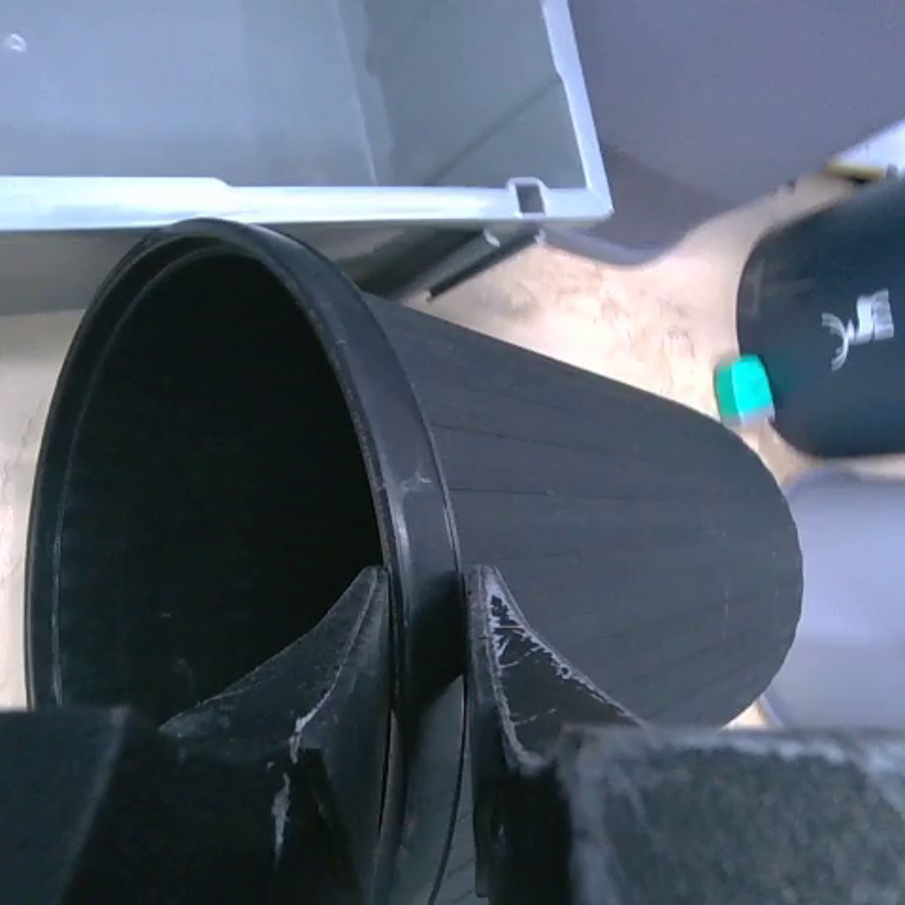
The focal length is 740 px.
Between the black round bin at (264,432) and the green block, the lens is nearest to the black round bin.
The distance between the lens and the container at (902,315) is 0.488 m.
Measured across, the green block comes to 0.043 m.
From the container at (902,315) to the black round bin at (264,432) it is 0.436 m.
